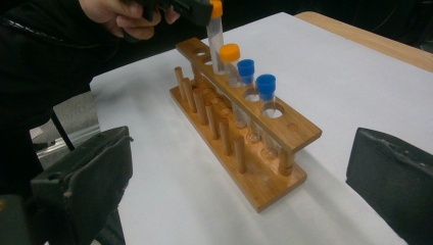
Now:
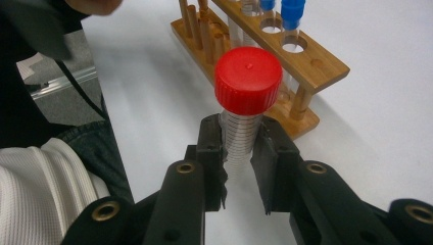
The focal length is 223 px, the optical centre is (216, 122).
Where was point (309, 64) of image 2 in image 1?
[286, 128]
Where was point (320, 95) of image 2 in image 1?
[306, 149]
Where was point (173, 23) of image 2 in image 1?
[171, 90]
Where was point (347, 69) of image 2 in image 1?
[320, 131]
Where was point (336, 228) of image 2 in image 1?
on the gripper
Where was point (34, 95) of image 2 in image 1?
[40, 153]
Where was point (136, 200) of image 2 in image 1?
out of view
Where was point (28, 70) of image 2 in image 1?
[37, 130]
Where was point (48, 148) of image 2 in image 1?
hidden
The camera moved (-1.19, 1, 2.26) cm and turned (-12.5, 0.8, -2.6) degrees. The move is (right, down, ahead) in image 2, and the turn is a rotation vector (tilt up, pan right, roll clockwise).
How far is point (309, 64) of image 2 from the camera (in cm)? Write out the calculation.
In image 1: (286, 128)
Lens distortion: small
Corrected for the turn = (286, 128) rotated by (12.5, -0.8, 2.6) degrees = (284, 82)
Shift in x = 284 - 309 = -25 px
Pixels from centre = 284 - 216 = 68 px
Depth = (focal length * move right - pixels from centre * move ahead) / shift = (223 * (-1.19) - 68 * 2.26) / (-25) = (-265.37 - 153.68) / (-25) = -419.05 / (-25) = 16.8 cm
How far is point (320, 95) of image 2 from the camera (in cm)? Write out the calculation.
In image 1: (306, 149)
Lens distortion: small
Corrected for the turn = (306, 149) rotated by (12.5, -0.8, 2.6) degrees = (302, 104)
Shift in x = 302 - 320 = -18 px
Pixels from centre = 302 - 216 = 86 px
Depth = (focal length * move right - pixels from centre * move ahead) / shift = (223 * (-1.19) - 86 * 2.26) / (-18) = (-265.37 - 194.36) / (-18) = -459.73 / (-18) = 25.5 cm
